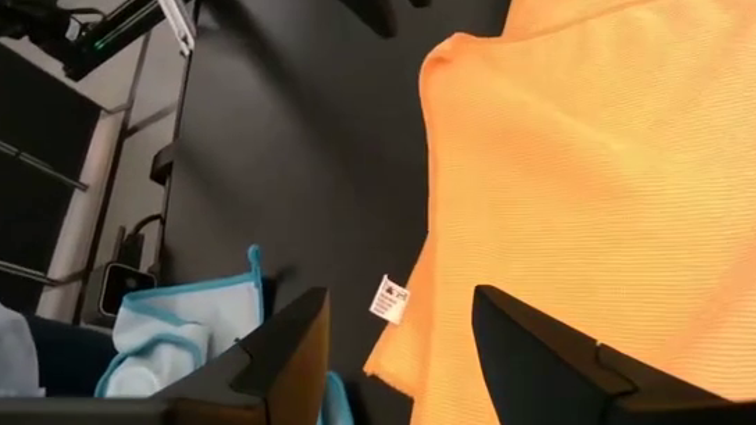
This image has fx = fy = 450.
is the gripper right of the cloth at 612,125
Nope

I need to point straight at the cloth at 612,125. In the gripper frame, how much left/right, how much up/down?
Right by 4.8 in and up by 0.9 in

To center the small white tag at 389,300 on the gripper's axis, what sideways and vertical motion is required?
Right by 0.3 in and down by 2.9 in

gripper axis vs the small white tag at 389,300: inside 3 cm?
Nope

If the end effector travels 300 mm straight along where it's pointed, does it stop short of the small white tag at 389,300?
Nope

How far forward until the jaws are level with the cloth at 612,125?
5.6 in

